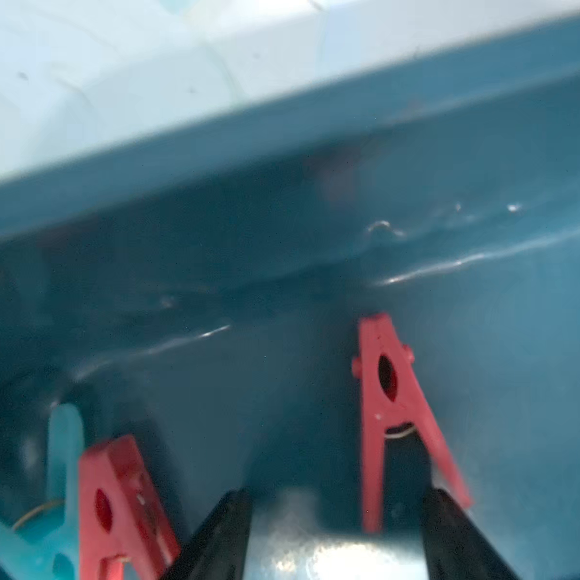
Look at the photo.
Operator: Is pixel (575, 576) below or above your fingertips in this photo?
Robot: below
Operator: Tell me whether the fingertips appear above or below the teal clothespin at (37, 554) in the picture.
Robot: above
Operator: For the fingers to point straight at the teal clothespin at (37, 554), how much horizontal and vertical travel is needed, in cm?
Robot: 7.6 cm to the left, 0.1 cm down
